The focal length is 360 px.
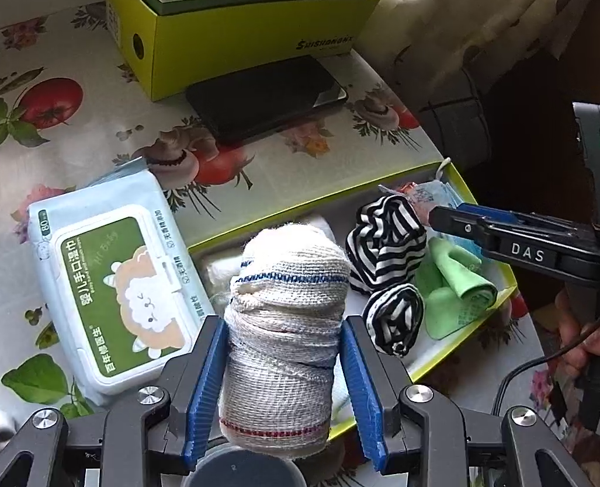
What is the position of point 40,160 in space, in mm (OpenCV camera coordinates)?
(-217, -69, 238)

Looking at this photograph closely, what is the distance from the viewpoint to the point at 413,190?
11.57 inches

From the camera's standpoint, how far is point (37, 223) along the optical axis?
171 mm

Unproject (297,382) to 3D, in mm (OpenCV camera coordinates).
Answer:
(-1, 43, 107)

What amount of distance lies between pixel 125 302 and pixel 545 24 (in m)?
0.924

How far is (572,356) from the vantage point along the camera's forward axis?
0.185 meters

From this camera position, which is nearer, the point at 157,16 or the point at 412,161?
the point at 157,16

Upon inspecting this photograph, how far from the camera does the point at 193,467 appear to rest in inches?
2.69

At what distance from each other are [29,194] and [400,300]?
11.98 inches

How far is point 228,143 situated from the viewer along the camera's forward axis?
30.4 cm

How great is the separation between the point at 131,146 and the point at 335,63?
10.62 inches

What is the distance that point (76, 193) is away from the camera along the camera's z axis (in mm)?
188

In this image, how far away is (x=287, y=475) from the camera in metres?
0.170

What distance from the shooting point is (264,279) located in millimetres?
110

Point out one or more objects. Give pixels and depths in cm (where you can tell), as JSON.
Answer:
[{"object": "yellow-rimmed tray", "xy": [283, 223]}, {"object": "black phone", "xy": [265, 94], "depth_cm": 33.2}, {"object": "yellow-green box", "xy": [248, 36], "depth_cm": 29.4}]

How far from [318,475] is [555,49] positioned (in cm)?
99.1

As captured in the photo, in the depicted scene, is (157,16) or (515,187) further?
(515,187)

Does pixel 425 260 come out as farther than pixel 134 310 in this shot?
Yes
